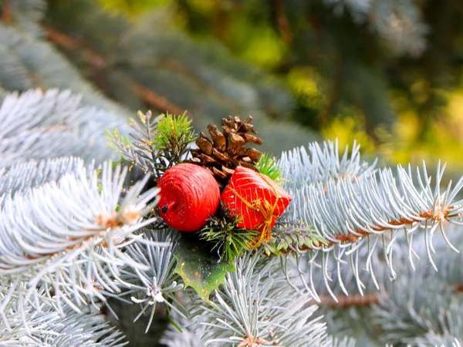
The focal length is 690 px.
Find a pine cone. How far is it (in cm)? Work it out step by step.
Position in the image: (227, 148)
Opposite edges: (203, 166), (253, 129)
Span in pixels = sqrt((253 - 203)^2 + (166 - 129)^2) = 62 px
Actual span: about 3.0 cm
Distance = focal length * actual span / span in pixels = 690 * 3.0 / 62 = 33.4 cm
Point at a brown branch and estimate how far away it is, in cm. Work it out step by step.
Position in the image: (376, 227)
Opposite edges: (282, 252), (453, 207)
Span in pixels = sqrt((453 - 282)^2 + (252 - 207)^2) = 177 px
Actual span: about 7.8 cm
Distance = focal length * actual span / span in pixels = 690 * 7.8 / 177 = 30.4 cm
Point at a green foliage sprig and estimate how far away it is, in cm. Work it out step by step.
Position in the image: (227, 235)
Opposite edges: (209, 218), (244, 251)
Span in pixels = sqrt((244 - 209)^2 + (251 - 218)^2) = 48 px
Actual span: about 2.1 cm
Distance = focal length * actual span / span in pixels = 690 * 2.1 / 48 = 30.2 cm
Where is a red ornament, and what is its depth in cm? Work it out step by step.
Position in the image: (255, 202)
Opposite edges: (238, 166), (271, 237)
Span in pixels = sqrt((271 - 238)^2 + (237 - 166)^2) = 78 px
Actual span: about 3.5 cm
Distance = focal length * actual span / span in pixels = 690 * 3.5 / 78 = 31.0 cm
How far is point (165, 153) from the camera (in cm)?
33.1
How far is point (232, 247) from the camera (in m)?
0.312
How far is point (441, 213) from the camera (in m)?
0.296
